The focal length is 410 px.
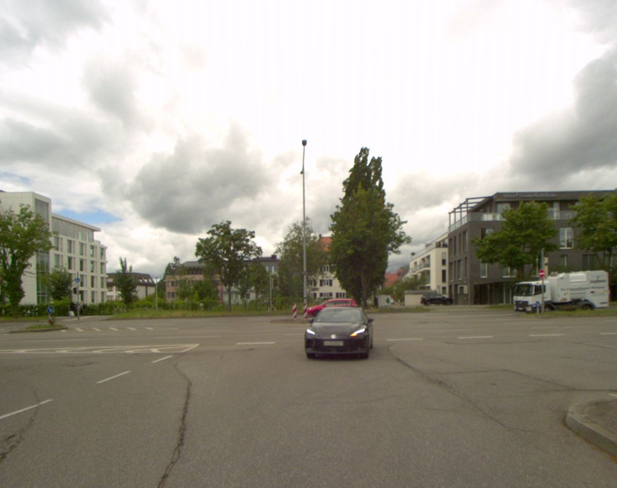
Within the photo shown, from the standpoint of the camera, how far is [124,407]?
21.5 feet

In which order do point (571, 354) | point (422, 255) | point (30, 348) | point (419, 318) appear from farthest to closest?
1. point (422, 255)
2. point (419, 318)
3. point (30, 348)
4. point (571, 354)

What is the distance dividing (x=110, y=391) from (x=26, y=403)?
4.60ft

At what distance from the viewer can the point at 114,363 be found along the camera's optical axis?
1210 cm

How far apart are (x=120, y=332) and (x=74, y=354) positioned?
29.8ft

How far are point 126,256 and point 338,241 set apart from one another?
92.4 feet

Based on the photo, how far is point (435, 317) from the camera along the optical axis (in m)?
24.9

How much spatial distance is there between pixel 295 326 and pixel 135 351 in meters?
11.3

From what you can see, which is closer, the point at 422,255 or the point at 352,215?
the point at 352,215

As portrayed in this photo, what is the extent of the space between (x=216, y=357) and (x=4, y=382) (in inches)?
215

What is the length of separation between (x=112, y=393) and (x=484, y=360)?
819 cm

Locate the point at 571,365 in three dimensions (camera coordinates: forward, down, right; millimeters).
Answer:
(8293, 2599, 5689)

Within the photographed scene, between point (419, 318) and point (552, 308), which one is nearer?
point (419, 318)

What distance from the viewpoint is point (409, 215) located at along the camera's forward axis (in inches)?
1540

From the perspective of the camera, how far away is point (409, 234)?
127 ft

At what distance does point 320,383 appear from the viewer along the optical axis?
8.12 metres

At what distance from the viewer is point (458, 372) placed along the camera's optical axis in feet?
26.1

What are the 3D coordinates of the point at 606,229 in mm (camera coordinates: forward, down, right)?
(37882, -1243, 27843)

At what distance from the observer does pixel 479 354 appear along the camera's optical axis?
33.9ft

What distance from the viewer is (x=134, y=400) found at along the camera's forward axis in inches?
280

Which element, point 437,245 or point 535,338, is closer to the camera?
point 535,338

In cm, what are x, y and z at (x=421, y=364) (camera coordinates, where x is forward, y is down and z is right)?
(906, 279, 266)

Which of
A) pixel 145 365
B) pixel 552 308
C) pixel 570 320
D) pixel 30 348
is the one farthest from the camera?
pixel 552 308
